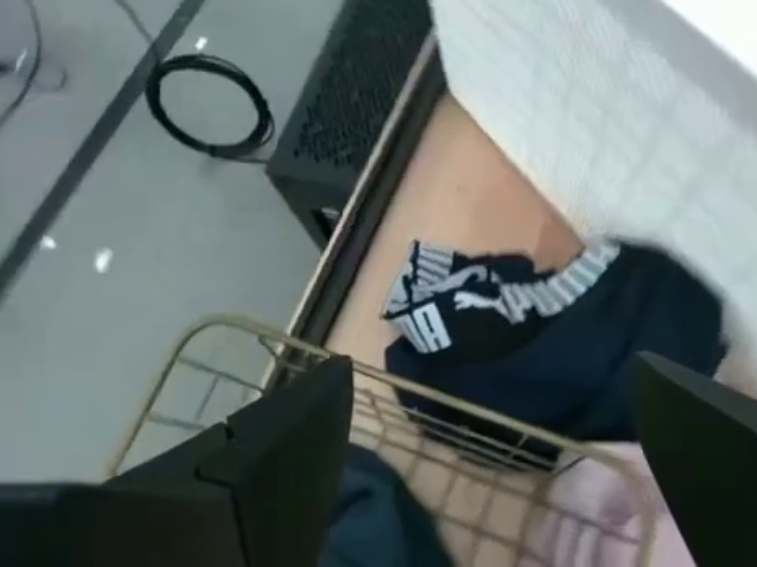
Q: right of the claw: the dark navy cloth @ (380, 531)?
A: No
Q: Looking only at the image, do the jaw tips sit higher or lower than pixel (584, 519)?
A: Higher
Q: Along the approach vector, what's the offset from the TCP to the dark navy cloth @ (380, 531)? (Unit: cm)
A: Approx. 12.1 centimeters
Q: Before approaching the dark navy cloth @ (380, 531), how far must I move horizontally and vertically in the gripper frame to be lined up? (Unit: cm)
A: 4.1 centimeters to the left and 16.7 centimeters down
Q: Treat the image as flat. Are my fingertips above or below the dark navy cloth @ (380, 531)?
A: Above
